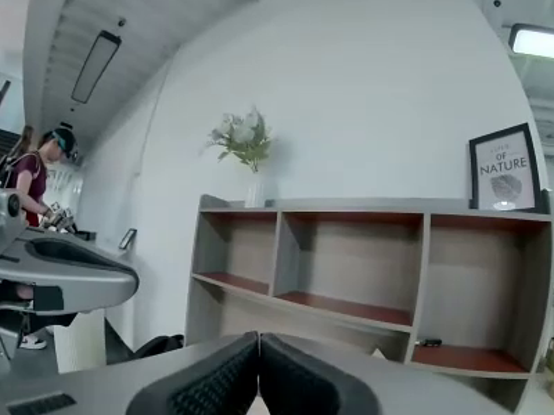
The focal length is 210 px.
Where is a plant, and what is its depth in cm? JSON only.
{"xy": [244, 137], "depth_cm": 60.9}
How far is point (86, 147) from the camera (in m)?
3.493
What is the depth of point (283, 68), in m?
0.770
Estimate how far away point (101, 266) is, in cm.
14.8
